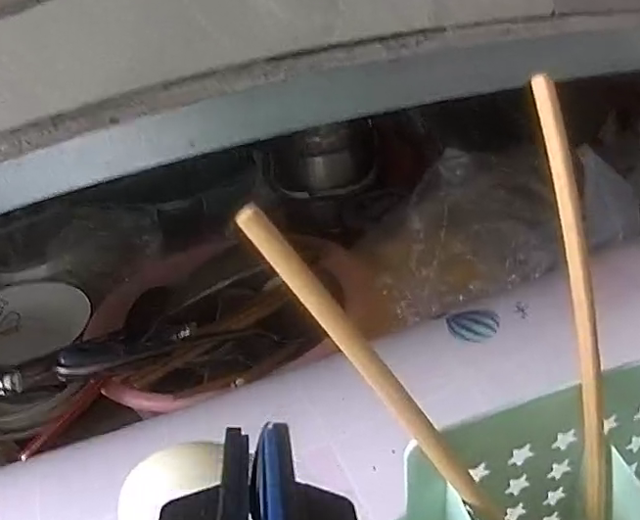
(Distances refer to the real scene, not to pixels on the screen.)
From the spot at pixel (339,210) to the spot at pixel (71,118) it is 526 mm.
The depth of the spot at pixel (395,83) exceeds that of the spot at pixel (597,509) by 139 mm.
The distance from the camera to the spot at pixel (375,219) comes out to 696 mm.
